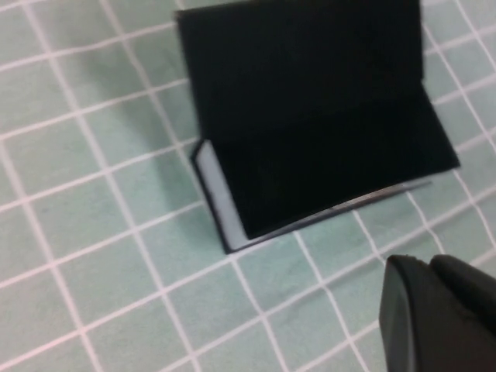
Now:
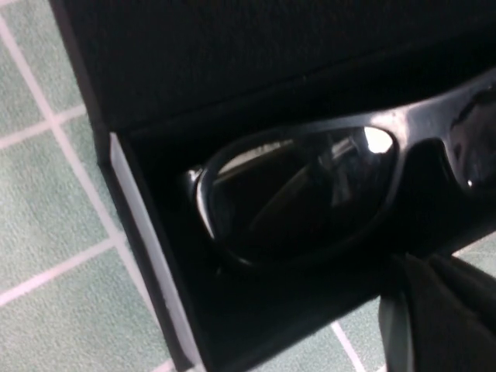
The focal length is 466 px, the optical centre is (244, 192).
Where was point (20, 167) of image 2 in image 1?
[163, 165]
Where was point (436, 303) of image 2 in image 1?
on the gripper
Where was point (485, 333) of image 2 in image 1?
on the gripper
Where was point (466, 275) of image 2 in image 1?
on the gripper
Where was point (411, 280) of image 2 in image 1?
on the gripper
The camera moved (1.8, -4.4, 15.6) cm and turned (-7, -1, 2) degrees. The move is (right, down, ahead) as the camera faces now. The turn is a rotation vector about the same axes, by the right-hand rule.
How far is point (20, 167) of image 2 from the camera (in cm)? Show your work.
Same point in image 1: (163, 165)
Lens distortion: small
Without the rotation = (163, 165) rotated by (7, 1, -2) degrees = (168, 110)
Disparity in x = 168 − 20 = 148 px
Pixels from centre = 168 − 244 = -76 px
Depth = (focal length × move right − pixels from centre × move ahead) / disparity = (466 × 1.8 − (-76) × 15.6) / 148 = (838.8 − (-1185.6)) / 148 = 2024.4 / 148 = 13.7 cm
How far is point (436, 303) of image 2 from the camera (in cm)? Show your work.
Same point in image 1: it moves with the camera, so can't triangulate
Depth ≈ 8.5 cm
